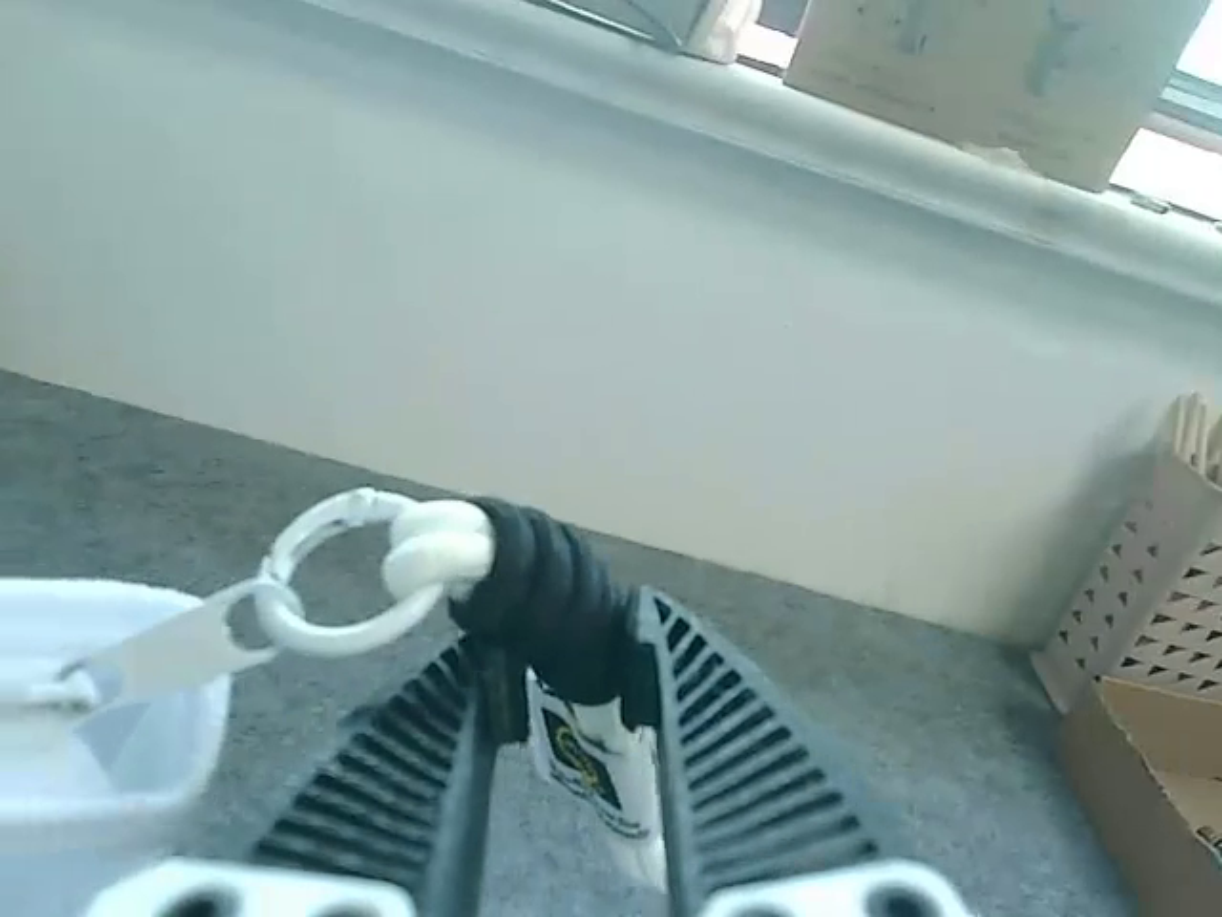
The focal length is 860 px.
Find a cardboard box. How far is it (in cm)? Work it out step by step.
Position in the image: (1054, 81)
Endpoints: (818, 94), (1158, 94)
Apparent size = 1158 − 818 = 340 px
Physical size ≈ 16.0 cm
Distance from the camera = focal length × physical size / apparent size = 860 × 16.0 / 340 = 40.5 cm
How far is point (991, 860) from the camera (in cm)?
38.1
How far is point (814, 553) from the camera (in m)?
0.53
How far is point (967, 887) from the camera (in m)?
0.36
